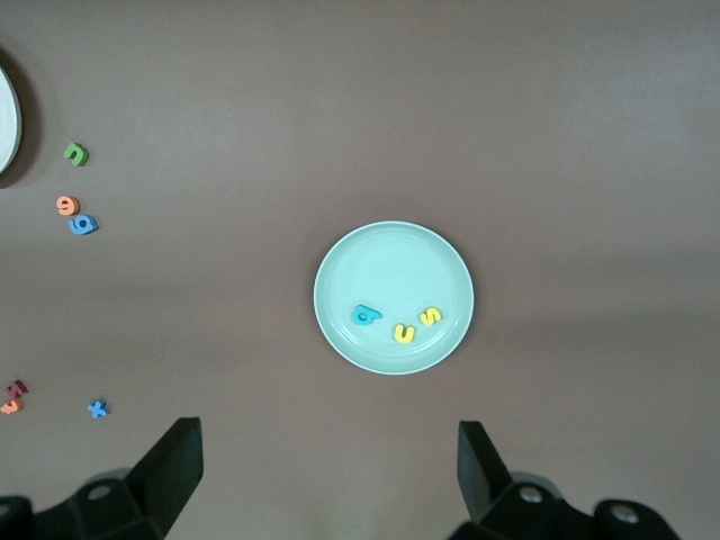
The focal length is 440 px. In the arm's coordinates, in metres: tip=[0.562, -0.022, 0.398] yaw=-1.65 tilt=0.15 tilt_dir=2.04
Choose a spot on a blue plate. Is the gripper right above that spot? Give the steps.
Blue plate: pixel (394, 269)
Where the gripper would land: (390, 258)
Gap right in the picture: about 0.004 m
Gap up in the picture: about -0.014 m
Picture right, in the arm's axes = (cos(yaw), sin(yaw)) = (cos(-1.65), sin(-1.65)) = (-0.079, -0.997)
Picture up, in the arm's axes = (-sin(yaw), cos(yaw)) = (0.997, -0.079)
Move = gap right * picture right + gap up * picture up = 0.004 * (-0.079, -0.997) + (-0.014) * (0.997, -0.079) = (-0.014, -0.003) m
Goal = tip + move = (0.562, -0.022) + (-0.014, -0.003) = (0.548, -0.025) m
Length of the move = sqrt((-0.014)^2 + (-0.003)^2) = 0.014 m
Lined up (within 0.02 m)? 0.014 < 0.02, so yes
